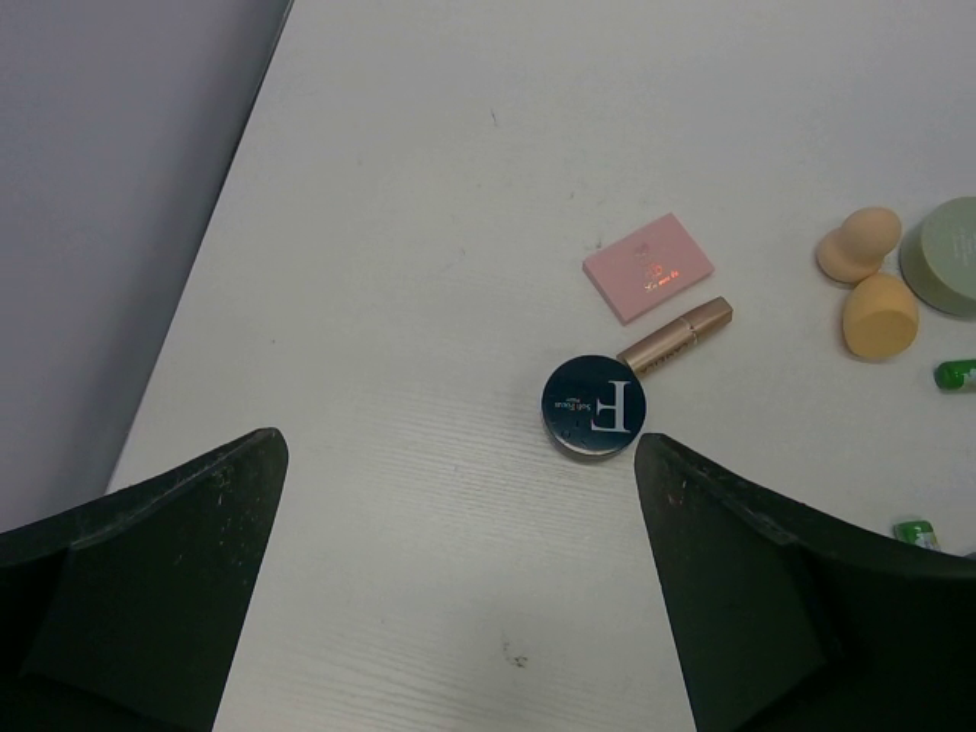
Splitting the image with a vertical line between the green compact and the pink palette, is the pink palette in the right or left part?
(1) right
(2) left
2
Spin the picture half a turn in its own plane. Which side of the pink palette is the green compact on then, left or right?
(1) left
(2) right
1
